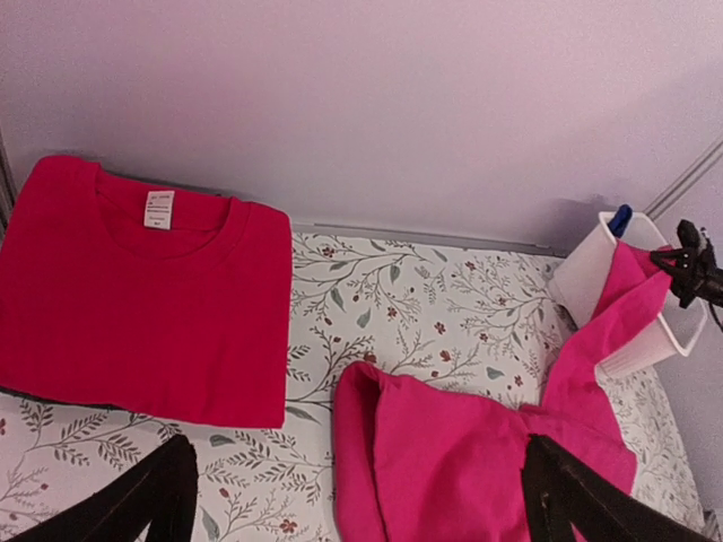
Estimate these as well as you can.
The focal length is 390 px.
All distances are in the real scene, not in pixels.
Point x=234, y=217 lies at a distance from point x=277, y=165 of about 98 mm.
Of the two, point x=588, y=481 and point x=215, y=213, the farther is point x=215, y=213.
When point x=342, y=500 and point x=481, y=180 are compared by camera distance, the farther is point x=481, y=180.
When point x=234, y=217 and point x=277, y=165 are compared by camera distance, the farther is point x=277, y=165.
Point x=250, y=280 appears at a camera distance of 331 mm.
